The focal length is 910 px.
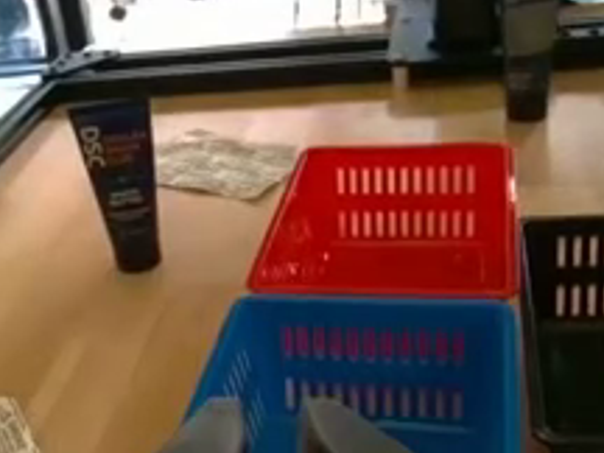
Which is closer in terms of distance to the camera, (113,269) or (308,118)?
(113,269)

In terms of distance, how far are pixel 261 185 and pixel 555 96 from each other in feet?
0.796

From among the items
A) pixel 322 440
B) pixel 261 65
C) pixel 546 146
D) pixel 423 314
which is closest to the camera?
pixel 322 440

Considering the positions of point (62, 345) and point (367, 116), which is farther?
point (367, 116)

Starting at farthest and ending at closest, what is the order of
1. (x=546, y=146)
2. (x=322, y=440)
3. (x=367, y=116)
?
(x=367, y=116)
(x=546, y=146)
(x=322, y=440)

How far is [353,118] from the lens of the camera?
0.717 meters

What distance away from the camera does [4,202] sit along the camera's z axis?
641 mm

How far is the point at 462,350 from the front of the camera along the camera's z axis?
347mm

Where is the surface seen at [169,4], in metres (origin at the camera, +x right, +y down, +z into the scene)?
(-0.502, -0.822, 3.373)

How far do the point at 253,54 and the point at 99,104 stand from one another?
350 mm

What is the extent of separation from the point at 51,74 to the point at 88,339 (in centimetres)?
44.6

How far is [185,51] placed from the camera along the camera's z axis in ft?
2.825

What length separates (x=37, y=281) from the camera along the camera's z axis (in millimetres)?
536

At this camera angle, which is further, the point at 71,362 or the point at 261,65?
the point at 261,65

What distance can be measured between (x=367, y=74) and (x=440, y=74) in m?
0.060

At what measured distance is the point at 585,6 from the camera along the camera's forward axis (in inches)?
33.86

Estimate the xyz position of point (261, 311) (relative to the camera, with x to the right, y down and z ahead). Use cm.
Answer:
(-1.7, 3.4, 35.6)

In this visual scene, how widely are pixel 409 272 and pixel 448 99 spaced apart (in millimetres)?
288

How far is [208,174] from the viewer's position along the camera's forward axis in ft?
2.136

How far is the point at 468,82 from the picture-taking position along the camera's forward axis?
757 mm

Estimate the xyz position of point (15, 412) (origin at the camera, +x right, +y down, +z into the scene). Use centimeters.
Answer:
(-13.9, 9.0, 42.0)

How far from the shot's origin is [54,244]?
1.888ft

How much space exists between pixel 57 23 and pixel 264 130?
1803 mm
